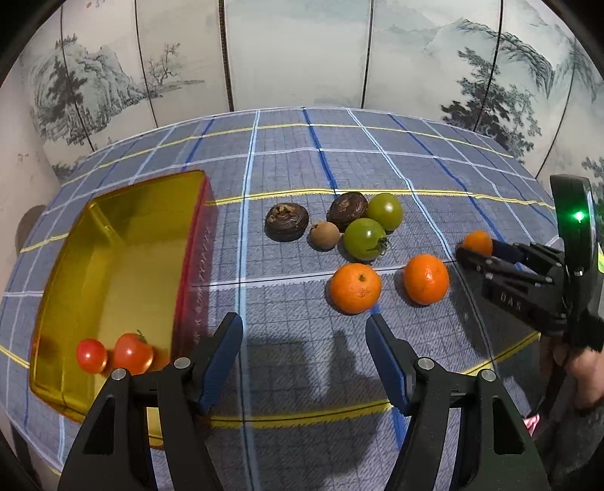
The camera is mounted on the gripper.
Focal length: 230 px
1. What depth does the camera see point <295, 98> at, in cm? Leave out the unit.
70.8
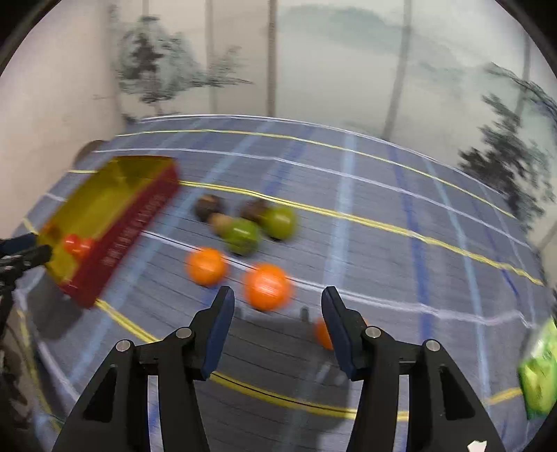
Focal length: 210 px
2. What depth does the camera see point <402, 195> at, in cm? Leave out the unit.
30.4
